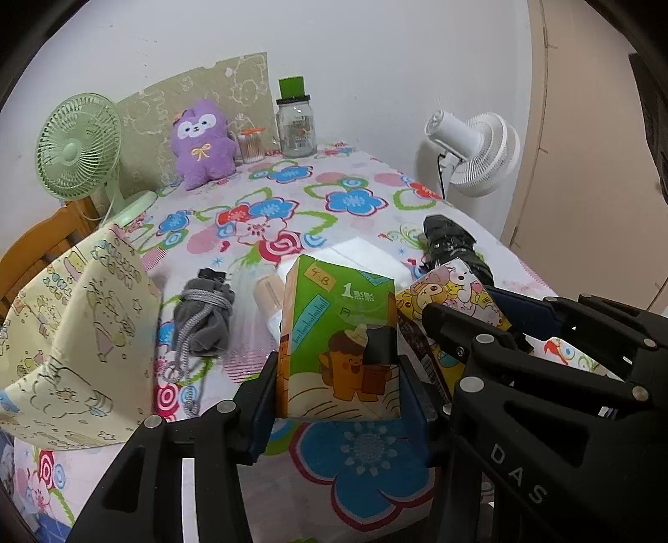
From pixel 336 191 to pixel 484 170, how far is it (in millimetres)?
473

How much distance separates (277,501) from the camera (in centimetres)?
10.5

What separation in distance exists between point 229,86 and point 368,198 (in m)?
0.485

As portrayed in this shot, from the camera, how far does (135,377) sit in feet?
0.427

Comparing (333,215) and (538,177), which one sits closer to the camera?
(333,215)

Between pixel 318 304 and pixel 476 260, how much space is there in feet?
0.467

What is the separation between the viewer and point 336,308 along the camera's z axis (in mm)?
107

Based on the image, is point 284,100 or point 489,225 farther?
point 489,225

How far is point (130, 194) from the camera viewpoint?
49.0cm

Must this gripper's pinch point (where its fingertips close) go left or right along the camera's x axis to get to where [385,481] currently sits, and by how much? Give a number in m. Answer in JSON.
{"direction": "right", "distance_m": 0.027}

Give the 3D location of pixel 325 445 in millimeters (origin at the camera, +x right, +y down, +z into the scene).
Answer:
(-6, 88, 129)

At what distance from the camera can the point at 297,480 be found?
0.376ft

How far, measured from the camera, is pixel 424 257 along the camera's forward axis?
0.781ft

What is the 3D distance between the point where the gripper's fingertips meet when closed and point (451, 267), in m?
0.083

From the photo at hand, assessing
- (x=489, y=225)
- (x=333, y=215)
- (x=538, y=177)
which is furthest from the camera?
(x=489, y=225)

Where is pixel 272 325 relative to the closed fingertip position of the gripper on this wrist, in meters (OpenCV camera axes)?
(-0.041, -0.014, 0.030)

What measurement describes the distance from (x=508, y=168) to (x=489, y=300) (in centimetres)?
62.4

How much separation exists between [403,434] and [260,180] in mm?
441

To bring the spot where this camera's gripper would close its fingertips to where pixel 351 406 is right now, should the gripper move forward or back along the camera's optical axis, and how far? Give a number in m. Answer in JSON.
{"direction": "back", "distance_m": 0.039}

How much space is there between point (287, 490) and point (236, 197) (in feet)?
1.314

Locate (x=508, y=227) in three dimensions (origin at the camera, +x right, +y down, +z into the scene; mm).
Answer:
(881, -332, 1075)

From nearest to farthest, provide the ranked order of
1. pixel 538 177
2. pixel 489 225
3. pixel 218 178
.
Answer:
1. pixel 218 178
2. pixel 538 177
3. pixel 489 225

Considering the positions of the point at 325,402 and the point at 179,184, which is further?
the point at 179,184

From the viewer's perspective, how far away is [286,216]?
0.311 metres

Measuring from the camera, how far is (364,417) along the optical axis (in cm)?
9.2

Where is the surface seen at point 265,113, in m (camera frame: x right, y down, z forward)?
(-0.178, -0.449, 0.514)

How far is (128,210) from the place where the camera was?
392mm
